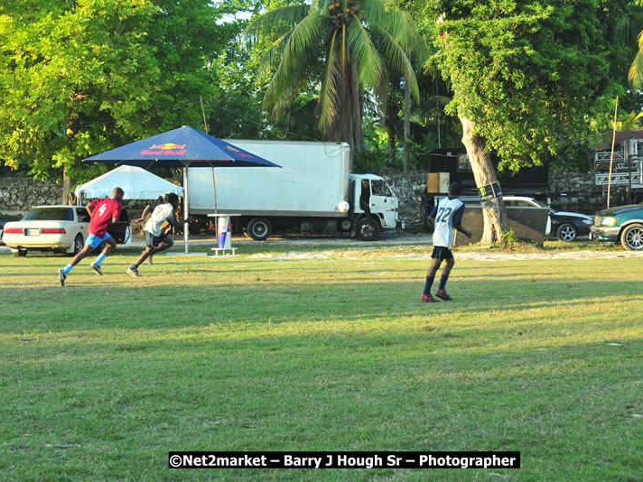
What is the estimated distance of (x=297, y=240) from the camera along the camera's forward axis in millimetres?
30696

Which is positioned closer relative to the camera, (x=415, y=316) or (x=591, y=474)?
(x=591, y=474)

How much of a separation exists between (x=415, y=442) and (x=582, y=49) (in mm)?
20295

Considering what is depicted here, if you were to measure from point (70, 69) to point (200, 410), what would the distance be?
71.3 feet

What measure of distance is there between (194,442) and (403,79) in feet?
110

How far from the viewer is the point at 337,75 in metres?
32.3

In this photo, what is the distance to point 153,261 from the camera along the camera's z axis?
20197 millimetres

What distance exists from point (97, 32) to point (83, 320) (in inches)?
738

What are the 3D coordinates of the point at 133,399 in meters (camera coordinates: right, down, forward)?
(-1.37, 1.15, 5.76)

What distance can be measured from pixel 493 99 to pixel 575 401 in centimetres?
1716

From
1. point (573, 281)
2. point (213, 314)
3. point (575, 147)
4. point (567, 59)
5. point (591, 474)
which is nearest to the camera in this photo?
point (591, 474)

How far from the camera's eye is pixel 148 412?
5.38 metres

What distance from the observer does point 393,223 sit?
30436 millimetres

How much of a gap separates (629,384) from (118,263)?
1555 cm

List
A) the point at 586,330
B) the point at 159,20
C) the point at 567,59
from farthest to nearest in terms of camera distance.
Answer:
the point at 159,20
the point at 567,59
the point at 586,330

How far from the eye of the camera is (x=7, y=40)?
84.0 ft

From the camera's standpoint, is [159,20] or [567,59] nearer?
[567,59]

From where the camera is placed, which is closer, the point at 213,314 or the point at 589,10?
the point at 213,314

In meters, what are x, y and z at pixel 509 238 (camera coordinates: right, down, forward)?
(5.51, -0.07, 23.01)

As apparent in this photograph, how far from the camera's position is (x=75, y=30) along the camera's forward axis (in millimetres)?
25377

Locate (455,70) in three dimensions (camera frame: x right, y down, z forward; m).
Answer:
(3.69, -4.68, 21.65)

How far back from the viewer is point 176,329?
363 inches

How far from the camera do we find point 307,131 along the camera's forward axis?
128 ft
